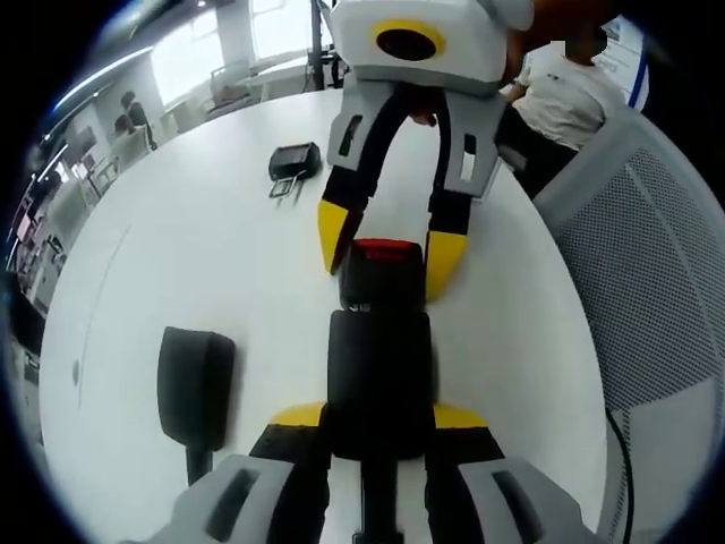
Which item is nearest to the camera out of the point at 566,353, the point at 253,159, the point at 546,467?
the point at 546,467

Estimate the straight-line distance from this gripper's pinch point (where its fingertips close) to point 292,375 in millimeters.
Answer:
56

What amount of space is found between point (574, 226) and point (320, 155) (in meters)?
0.289

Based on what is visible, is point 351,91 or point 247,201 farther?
point 247,201

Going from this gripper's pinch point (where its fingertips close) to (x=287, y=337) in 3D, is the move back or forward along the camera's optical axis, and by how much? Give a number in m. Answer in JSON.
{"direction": "forward", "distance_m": 0.028}

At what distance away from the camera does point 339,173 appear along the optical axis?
0.131 metres

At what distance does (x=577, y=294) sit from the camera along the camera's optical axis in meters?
0.158

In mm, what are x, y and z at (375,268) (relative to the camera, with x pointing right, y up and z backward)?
(0, 15, -139)

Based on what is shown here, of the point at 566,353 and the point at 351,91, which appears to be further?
the point at 566,353

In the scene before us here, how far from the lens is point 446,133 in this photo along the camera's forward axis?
10.8cm

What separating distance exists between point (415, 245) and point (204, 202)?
0.255m

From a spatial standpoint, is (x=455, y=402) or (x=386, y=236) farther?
(x=386, y=236)

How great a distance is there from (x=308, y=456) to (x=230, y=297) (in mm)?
136

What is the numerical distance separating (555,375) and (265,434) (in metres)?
0.176

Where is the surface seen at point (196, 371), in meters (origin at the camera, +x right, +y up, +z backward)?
(-0.101, -0.044, -0.103)

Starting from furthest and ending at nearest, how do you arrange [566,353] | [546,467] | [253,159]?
[253,159]
[566,353]
[546,467]

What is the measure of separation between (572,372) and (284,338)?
0.670 feet

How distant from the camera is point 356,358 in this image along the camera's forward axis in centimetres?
10.4

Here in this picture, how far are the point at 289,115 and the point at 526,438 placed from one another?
57.2cm

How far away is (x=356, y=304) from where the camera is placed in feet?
0.449

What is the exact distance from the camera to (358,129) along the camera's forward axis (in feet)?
0.384

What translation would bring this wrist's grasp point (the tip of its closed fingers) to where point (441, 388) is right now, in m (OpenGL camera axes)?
(0.034, 0.004, -0.012)

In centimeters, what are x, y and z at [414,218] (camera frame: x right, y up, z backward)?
(3.3, 6.3, -19.4)

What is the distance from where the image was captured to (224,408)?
117mm

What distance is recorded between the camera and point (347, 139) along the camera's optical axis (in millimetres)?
124

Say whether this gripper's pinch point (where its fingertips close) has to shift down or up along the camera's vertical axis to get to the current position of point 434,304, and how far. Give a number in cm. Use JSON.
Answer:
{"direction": "up", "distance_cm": 5.1}

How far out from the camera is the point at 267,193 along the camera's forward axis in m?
0.218
